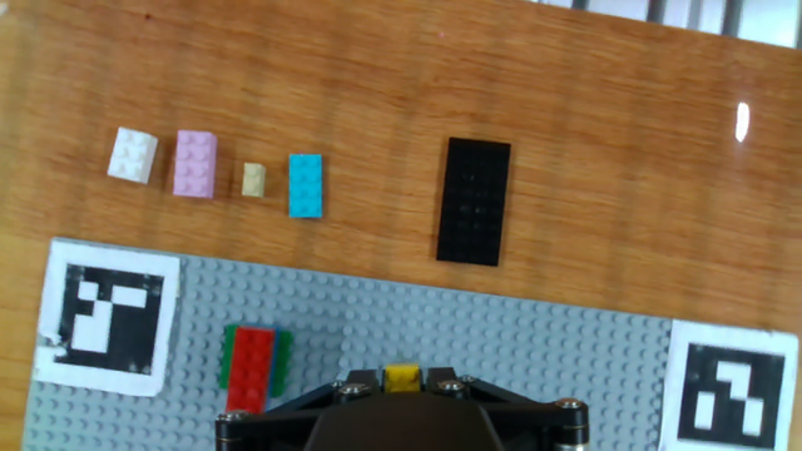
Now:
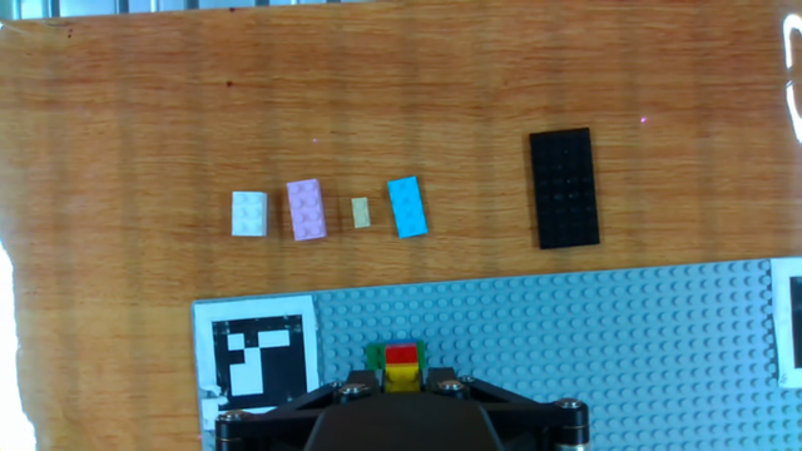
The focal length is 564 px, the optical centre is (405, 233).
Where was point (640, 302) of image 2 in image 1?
[527, 337]
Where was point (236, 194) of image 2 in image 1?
[121, 131]
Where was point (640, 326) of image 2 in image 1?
[523, 362]
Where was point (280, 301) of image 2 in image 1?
[145, 257]
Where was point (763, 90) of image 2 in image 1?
[699, 145]
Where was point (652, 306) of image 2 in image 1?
[538, 343]
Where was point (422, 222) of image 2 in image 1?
[318, 205]
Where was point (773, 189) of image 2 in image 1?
[690, 249]
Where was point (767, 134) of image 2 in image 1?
[694, 190]
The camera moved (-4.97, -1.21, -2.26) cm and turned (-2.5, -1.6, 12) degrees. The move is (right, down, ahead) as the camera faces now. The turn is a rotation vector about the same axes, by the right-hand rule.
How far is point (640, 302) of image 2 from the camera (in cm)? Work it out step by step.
In image 1: (527, 337)
Lens distortion: small
Corrected for the turn = (527, 337) rotated by (2.5, 1.6, -12) degrees = (559, 283)
Shift in x = 559 - 640 = -81 px
Pixels from centre = 559 - 405 = 154 px
Depth = (focal length × move right - pixels from centre × move ahead) / shift = (564 × (-4.97) - 154 × (-2.26)) / (-81) = (-2803.08 - (-348.04)) / (-81) = -2455.04 / (-81) = 30.3 cm
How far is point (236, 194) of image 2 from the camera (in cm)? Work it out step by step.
In image 1: (121, 131)
Lens distortion: small
Corrected for the turn = (121, 131) rotated by (2.5, 1.6, -12) degrees = (121, 167)
Shift in x = 121 - 236 = -115 px
Pixels from centre = 121 - 405 = -284 px
Depth = (focal length × move right - pixels from centre × move ahead) / shift = (564 × (-4.97) - (-284) × (-2.26)) / (-115) = (-2803.08 - 641.84) / (-115) = -3444.92 / (-115) = 30.0 cm
